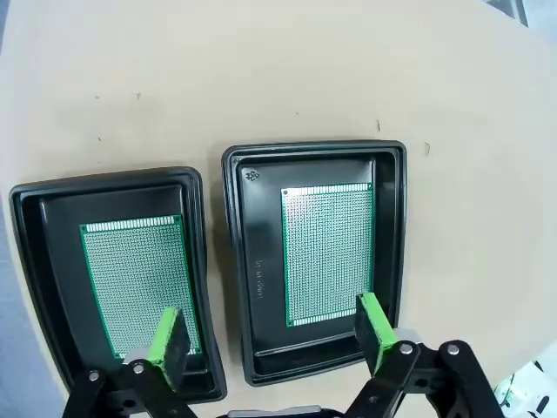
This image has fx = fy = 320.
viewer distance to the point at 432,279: 29.7 centimeters
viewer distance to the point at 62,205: 19.4 centimeters
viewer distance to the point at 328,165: 24.4 centimeters
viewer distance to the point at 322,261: 25.8 centimeters
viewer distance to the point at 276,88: 22.3 centimeters
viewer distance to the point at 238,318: 24.7 centimeters
